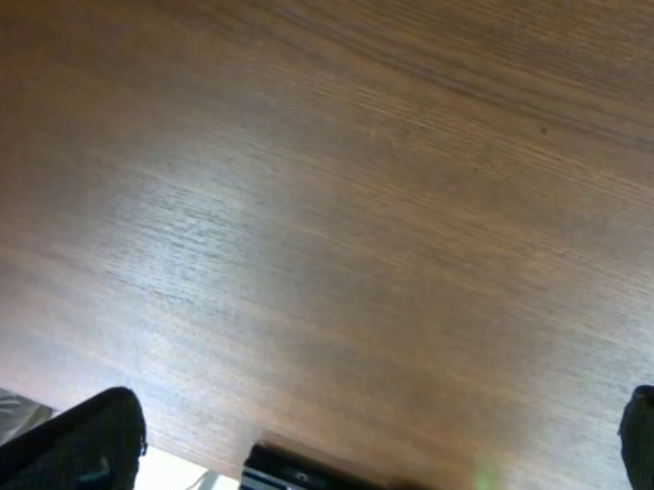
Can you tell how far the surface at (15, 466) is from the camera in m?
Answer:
approximately 0.070 meters
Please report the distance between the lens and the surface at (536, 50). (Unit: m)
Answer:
approximately 0.217 meters
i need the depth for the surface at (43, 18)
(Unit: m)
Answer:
approximately 0.299 meters
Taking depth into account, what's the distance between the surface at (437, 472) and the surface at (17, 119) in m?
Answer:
approximately 0.383 meters
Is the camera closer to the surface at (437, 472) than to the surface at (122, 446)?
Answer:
no
